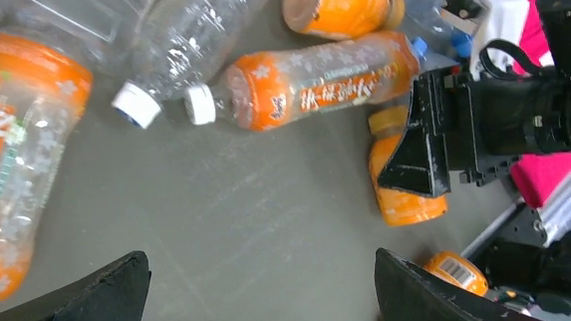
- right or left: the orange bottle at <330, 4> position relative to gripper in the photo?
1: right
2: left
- 1
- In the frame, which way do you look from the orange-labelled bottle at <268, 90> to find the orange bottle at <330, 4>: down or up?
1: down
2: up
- 2
